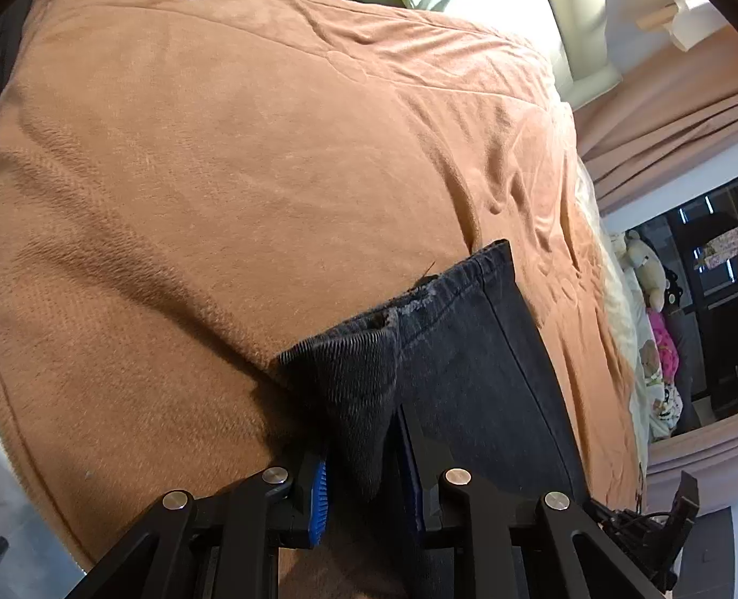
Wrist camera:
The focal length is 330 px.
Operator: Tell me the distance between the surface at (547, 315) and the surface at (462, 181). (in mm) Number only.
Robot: 207
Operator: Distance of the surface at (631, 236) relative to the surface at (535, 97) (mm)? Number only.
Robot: 1438
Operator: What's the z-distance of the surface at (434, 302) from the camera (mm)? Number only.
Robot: 170
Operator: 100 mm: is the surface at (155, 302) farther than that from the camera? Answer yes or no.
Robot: No.
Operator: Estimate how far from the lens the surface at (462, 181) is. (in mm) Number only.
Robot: 282
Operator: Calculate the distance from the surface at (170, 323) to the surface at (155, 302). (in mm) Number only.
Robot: 7
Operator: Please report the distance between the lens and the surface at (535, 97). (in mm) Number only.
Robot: 384
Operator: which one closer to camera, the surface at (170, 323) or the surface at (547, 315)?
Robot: surface at (170, 323)
